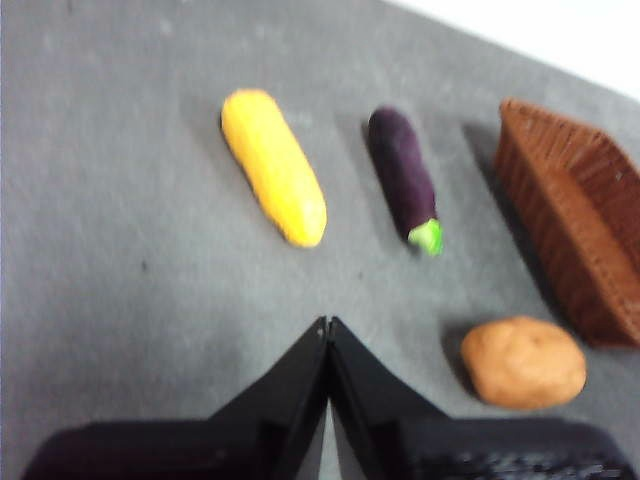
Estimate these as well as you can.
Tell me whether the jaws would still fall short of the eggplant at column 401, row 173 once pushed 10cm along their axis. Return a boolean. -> True
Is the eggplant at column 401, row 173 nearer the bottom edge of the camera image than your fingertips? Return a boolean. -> False
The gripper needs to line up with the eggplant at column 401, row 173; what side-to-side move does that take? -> Right: 6.2cm
